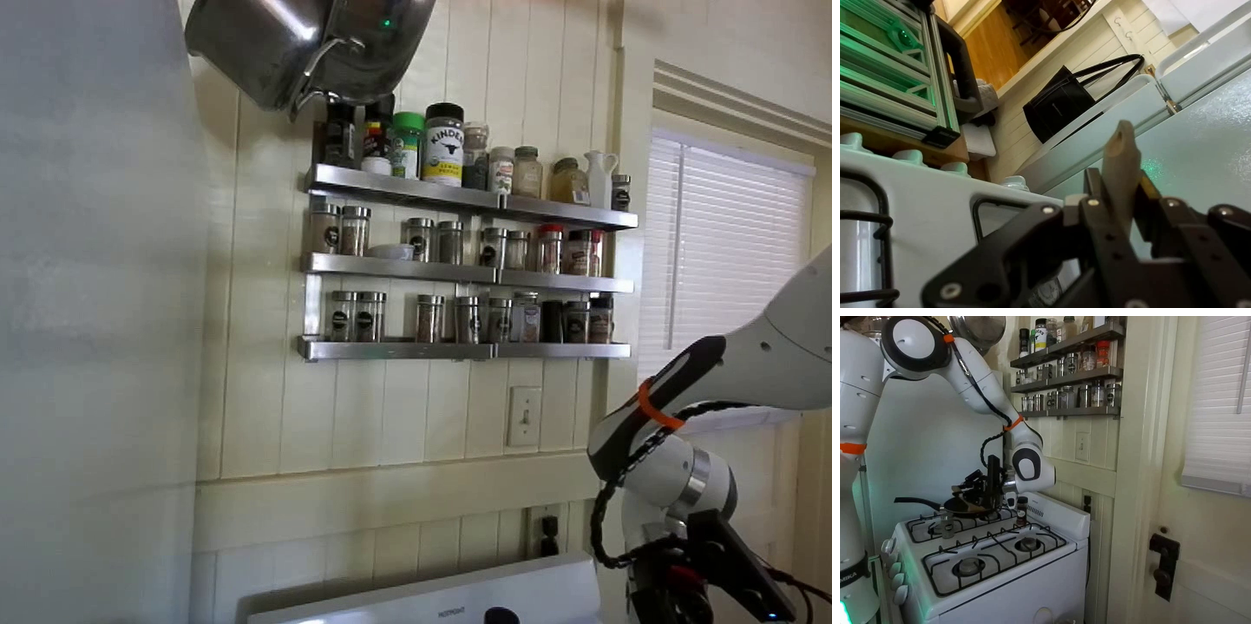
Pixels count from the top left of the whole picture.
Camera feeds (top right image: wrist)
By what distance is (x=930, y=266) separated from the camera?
286 mm

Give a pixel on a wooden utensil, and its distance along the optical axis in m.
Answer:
(1120, 160), 0.143 m

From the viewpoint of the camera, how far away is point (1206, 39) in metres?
0.60

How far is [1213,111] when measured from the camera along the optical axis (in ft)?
1.80

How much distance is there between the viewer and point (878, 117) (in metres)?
0.38

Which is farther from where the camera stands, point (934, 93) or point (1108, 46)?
point (1108, 46)

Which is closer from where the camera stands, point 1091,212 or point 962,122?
point 1091,212

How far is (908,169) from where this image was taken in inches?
12.83

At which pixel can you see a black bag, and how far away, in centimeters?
(1057, 104), 158.2 centimeters

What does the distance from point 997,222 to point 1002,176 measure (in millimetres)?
1459

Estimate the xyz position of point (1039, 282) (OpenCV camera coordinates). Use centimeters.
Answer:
(-0.2, 4.7, 11.5)

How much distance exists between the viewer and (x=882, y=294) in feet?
0.71

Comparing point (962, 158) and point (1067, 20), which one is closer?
point (962, 158)

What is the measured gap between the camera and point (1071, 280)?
0.47m

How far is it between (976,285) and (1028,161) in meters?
0.69

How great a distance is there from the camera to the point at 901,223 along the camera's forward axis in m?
0.29

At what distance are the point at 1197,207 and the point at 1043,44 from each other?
11.414 ft

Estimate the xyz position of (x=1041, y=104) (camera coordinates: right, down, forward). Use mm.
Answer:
(-18, -258, 1626)

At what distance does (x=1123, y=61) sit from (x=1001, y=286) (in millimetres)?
1517
